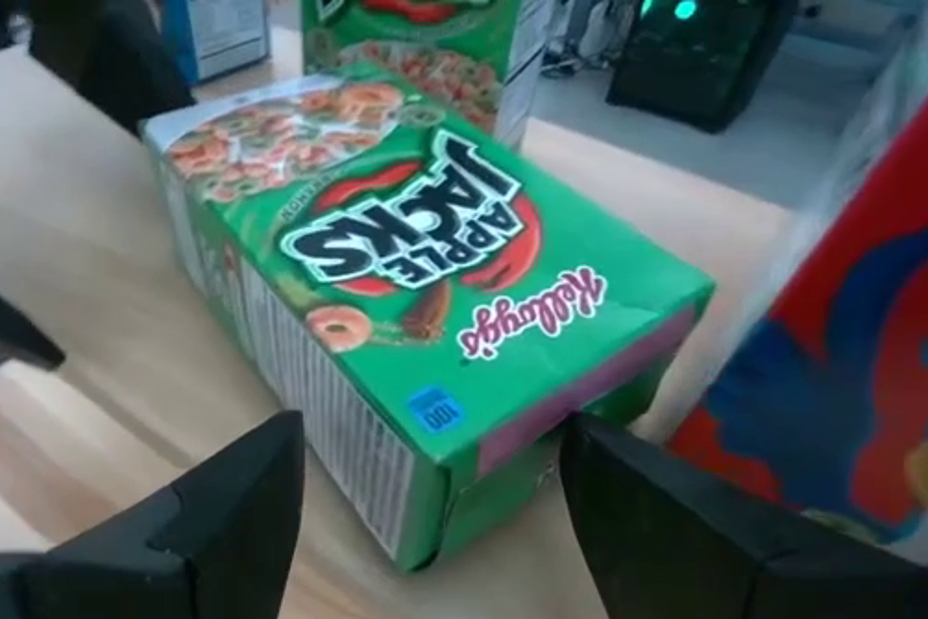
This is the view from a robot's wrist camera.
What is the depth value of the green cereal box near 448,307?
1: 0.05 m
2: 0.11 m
2: 0.11 m
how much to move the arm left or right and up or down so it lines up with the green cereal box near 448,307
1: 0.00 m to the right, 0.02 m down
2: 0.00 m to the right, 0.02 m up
2: 0.00 m to the right, 0.02 m up
